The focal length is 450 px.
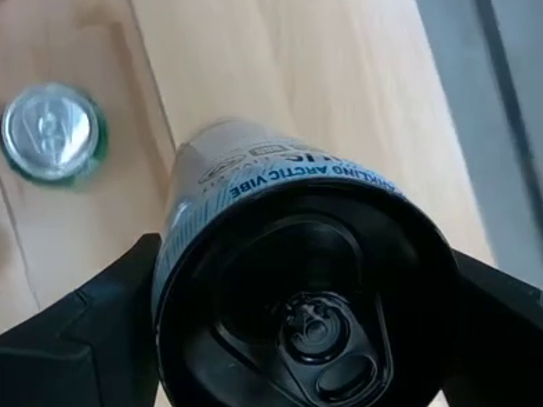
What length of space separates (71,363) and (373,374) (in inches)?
2.04

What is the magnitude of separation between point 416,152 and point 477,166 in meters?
1.38

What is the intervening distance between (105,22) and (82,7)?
2.3cm

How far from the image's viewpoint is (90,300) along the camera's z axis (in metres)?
0.07

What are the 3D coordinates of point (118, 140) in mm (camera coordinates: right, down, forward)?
(-135, -56, 389)

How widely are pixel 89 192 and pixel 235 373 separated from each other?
1.110 ft

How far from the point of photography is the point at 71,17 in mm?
380

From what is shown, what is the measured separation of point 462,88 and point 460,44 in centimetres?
16.0

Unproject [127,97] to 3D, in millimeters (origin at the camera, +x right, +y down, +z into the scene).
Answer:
(-128, -95, 393)

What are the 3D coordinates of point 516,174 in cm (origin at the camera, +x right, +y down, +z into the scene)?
(86.9, -10.4, 160.5)

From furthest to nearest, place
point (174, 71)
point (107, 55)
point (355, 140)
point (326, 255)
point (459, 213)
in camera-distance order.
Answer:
point (107, 55)
point (459, 213)
point (355, 140)
point (174, 71)
point (326, 255)

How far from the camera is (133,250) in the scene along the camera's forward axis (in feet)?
0.31

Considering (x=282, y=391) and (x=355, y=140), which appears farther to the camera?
(x=355, y=140)

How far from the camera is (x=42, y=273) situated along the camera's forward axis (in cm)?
36.7

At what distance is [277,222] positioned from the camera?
76 millimetres

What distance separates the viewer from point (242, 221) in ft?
0.24

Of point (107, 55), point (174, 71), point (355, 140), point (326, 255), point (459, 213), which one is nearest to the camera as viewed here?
point (326, 255)

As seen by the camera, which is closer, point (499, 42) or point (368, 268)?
point (368, 268)

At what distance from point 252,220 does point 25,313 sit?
0.36 meters

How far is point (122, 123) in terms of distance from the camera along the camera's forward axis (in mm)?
391

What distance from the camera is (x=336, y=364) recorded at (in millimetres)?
81

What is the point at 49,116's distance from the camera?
260mm

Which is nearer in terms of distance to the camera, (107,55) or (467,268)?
(467,268)
